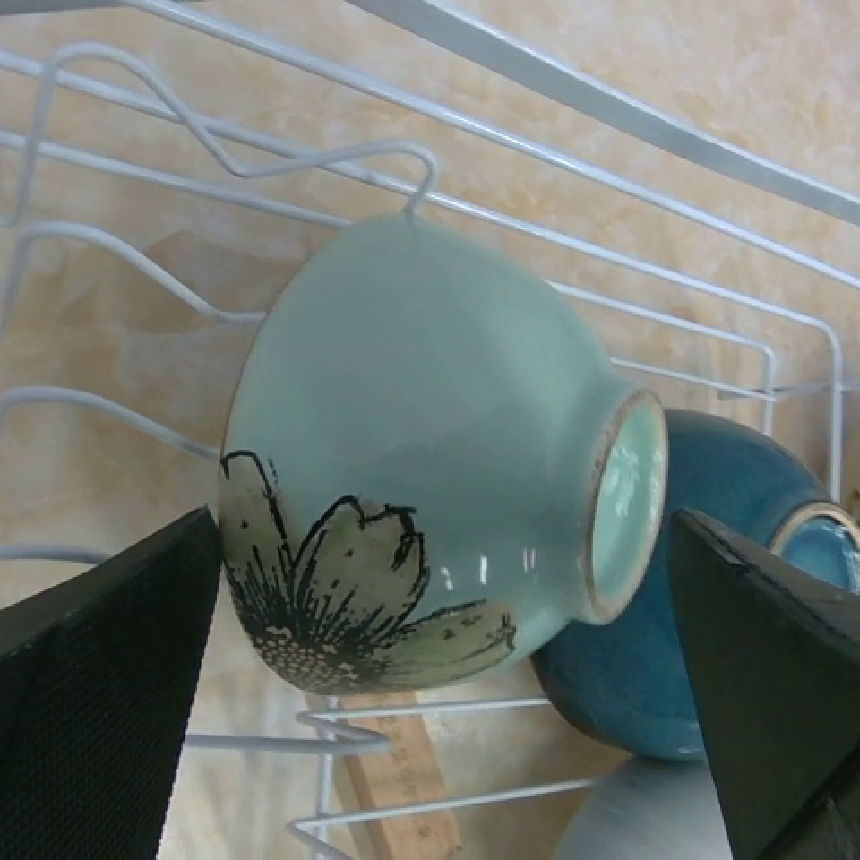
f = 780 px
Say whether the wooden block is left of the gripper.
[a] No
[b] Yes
[b]

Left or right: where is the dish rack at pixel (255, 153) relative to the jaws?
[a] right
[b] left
[b]

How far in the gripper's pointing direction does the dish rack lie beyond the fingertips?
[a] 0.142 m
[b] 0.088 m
[a]

